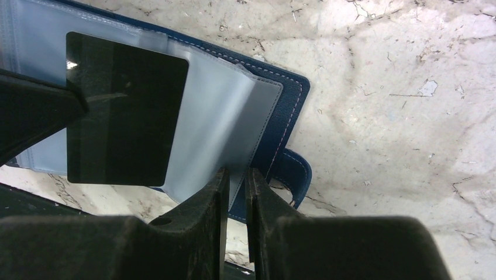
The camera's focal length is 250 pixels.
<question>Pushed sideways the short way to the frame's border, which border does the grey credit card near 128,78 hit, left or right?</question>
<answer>Left.</answer>
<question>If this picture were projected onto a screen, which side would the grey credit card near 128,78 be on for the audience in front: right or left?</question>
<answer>Left.</answer>
